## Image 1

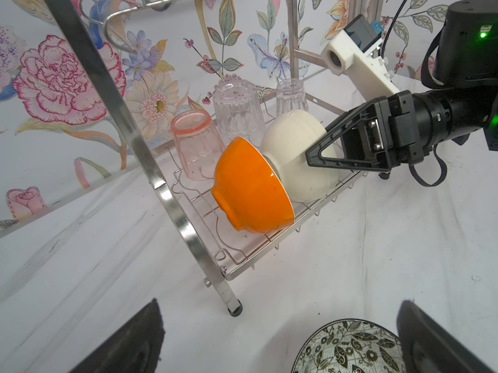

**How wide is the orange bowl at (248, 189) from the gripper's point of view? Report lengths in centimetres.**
Around 7 centimeters, I'd say.

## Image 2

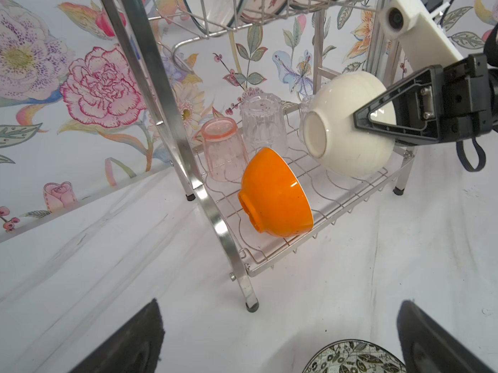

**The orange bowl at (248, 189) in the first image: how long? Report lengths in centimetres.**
Roughly 10 centimeters.

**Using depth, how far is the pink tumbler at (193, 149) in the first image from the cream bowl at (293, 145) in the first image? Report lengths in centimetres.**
They're about 15 centimeters apart.

